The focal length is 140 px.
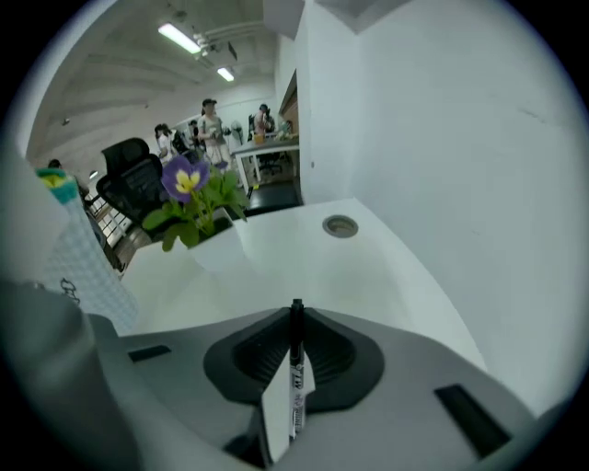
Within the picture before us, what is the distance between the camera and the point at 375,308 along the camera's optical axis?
149 mm

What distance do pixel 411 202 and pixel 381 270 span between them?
0.886 ft

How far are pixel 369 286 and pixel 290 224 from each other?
0.176 meters

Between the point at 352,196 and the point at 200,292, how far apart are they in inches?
27.41

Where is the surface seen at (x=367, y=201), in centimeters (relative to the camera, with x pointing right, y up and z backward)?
(29.9, 14.7, -53.1)

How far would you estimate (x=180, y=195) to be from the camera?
0.356ft

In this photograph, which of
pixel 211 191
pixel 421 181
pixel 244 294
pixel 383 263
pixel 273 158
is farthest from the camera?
pixel 273 158

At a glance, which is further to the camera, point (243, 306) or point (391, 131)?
point (391, 131)

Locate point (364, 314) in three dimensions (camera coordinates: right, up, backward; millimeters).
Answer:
(84, -93, -146)

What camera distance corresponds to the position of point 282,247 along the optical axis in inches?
9.05

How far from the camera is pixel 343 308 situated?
154 millimetres

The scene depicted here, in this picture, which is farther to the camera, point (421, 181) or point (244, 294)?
point (421, 181)

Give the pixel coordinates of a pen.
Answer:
(294, 363)

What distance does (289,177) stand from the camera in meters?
2.841

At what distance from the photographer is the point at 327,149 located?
0.547 m

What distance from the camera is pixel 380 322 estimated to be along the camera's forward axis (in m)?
0.136

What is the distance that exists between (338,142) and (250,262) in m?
0.609

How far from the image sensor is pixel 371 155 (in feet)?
1.429
